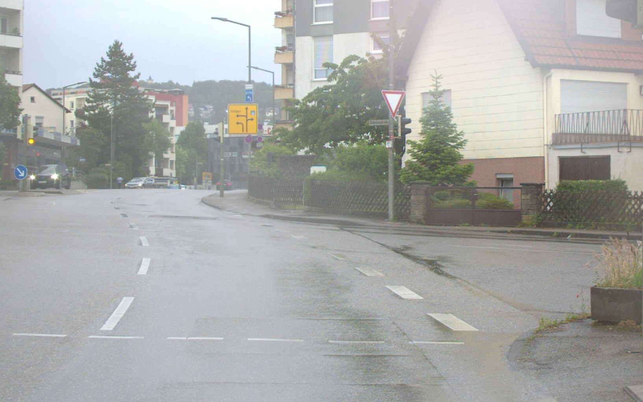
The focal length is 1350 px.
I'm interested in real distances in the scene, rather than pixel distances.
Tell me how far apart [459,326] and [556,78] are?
2525 cm

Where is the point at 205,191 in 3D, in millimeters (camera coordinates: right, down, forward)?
(-5744, -469, 67128)

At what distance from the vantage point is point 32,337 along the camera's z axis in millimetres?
12124

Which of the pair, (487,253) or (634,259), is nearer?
(634,259)

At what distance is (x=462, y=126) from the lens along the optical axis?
3713cm

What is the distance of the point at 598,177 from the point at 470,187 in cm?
401

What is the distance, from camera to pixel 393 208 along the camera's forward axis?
37.5 meters

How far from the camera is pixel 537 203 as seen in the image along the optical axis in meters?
33.6

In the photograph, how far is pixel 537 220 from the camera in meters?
33.6

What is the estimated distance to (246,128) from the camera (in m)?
67.2

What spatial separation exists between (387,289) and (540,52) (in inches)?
864

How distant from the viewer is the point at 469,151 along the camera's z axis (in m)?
37.0

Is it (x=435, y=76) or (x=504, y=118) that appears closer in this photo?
(x=504, y=118)

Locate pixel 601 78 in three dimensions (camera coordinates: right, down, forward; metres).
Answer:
(7.86, -3.43, 37.88)

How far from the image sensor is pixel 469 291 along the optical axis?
652 inches

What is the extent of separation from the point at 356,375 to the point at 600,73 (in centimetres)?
2920

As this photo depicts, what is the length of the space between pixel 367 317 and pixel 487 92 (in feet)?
88.6

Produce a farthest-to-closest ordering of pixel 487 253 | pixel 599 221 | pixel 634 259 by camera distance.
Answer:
pixel 599 221
pixel 487 253
pixel 634 259

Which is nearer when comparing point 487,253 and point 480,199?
point 487,253

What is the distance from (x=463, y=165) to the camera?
120 feet

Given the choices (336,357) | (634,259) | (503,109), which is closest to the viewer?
(336,357)

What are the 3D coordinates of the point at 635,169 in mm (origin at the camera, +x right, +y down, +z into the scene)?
(8097, -803, 34690)

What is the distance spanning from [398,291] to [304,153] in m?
41.3
